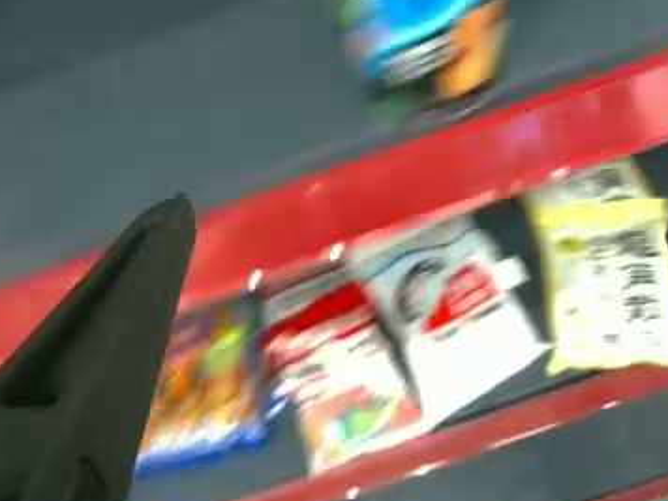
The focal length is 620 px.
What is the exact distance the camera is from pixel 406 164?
0.268 metres

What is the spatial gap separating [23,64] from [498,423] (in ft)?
1.643

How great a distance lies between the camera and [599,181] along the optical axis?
67.3 cm

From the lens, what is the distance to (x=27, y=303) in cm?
29.1

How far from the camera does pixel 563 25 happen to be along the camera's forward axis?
0.267 m

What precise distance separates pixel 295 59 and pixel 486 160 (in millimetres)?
112

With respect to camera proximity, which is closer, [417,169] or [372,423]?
[417,169]

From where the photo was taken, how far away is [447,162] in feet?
0.881

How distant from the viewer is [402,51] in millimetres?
236

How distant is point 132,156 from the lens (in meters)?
0.308

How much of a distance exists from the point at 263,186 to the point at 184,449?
1.516 feet

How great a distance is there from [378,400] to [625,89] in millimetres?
437

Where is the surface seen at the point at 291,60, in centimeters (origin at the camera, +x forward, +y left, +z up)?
(31.2, 2.0, 9.5)

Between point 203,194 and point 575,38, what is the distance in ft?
0.576

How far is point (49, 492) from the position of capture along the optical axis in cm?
7.4

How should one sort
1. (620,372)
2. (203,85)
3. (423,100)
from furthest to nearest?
(620,372) → (203,85) → (423,100)

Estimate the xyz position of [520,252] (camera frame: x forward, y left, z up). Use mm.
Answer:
(675, -210, -3)

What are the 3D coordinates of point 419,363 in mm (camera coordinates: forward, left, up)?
(625, -88, -115)

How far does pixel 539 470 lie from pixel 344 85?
81.8 centimetres

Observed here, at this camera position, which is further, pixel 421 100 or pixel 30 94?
pixel 30 94

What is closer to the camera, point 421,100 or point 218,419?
point 421,100

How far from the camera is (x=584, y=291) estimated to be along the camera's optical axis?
2.005 ft

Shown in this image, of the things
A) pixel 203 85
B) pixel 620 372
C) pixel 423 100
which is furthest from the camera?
pixel 620 372
